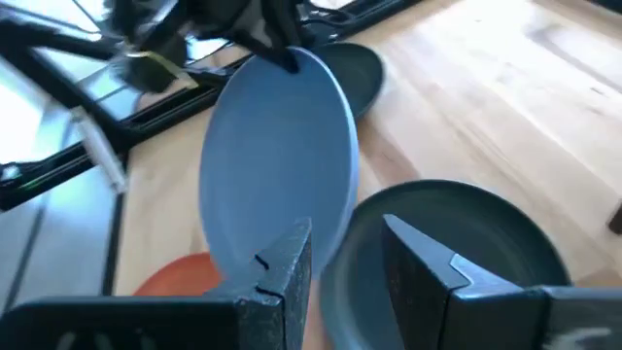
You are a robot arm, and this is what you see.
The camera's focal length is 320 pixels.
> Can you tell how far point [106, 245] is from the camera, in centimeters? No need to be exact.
45 centimeters
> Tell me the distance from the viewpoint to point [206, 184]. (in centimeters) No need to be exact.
31 centimeters
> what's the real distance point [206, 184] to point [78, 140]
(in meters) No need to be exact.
0.49 meters
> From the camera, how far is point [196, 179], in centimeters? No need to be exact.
47 centimeters
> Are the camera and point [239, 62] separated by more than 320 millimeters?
Yes
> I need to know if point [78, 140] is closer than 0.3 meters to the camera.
No
